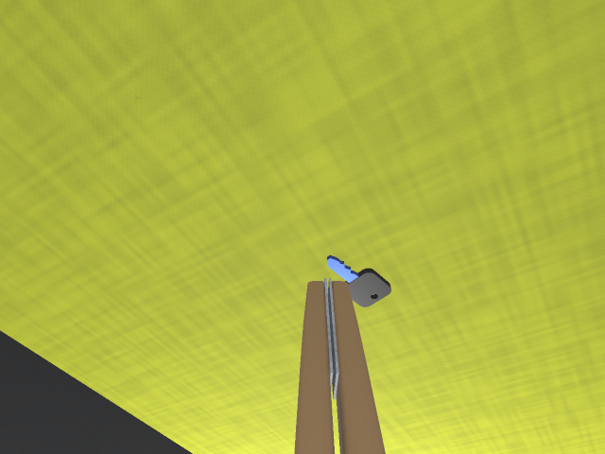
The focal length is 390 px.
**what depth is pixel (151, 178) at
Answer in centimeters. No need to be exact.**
18cm

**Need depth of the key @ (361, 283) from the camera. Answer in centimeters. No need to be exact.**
21cm

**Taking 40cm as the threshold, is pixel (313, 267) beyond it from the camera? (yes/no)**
no

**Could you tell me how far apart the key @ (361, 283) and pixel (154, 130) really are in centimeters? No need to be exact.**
12cm

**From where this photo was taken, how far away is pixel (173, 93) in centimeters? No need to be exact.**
15cm

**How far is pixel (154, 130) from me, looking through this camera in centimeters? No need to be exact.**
16cm

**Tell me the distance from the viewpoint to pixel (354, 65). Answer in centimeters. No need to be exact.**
15cm

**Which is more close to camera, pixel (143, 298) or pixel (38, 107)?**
pixel (38, 107)

